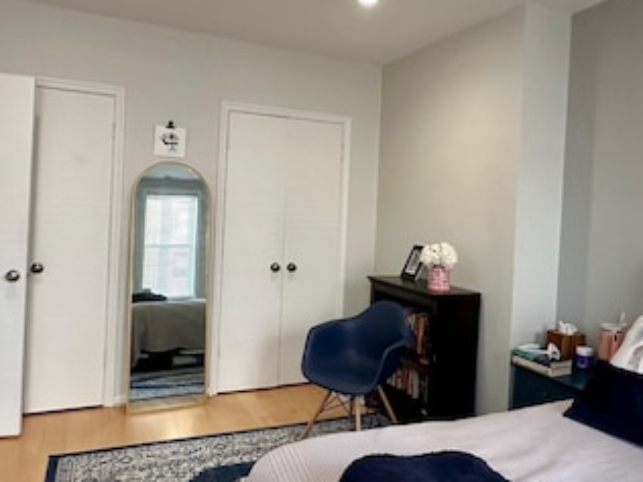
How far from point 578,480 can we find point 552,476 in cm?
7

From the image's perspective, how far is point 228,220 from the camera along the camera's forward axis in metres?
3.71

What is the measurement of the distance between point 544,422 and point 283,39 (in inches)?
114

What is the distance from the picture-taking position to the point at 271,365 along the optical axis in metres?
3.92

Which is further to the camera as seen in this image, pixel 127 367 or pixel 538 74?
pixel 127 367

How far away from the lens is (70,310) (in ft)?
11.0

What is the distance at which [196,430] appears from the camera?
3142 millimetres

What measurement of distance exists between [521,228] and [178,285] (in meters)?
2.26

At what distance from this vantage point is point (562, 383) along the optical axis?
7.91 ft

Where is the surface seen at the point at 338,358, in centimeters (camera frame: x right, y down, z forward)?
(11, 72, 321)

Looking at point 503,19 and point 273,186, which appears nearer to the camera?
point 503,19

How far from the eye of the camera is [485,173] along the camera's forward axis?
2984mm

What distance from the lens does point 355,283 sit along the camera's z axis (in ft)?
13.6

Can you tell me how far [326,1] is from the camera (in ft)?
9.32

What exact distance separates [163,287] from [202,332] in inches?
16.4

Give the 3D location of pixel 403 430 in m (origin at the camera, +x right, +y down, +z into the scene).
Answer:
(0.27, 0.60, 1.66)

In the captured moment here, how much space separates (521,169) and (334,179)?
1606 mm

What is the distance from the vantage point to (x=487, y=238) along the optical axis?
9.72 feet

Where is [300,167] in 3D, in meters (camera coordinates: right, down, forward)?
(-0.16, -0.57, 3.90)

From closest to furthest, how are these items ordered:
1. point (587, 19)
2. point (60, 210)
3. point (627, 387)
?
1. point (627, 387)
2. point (587, 19)
3. point (60, 210)

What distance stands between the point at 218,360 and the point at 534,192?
94.5 inches

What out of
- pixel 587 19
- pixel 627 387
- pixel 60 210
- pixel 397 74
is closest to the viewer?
pixel 627 387

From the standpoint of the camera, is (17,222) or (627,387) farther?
(17,222)
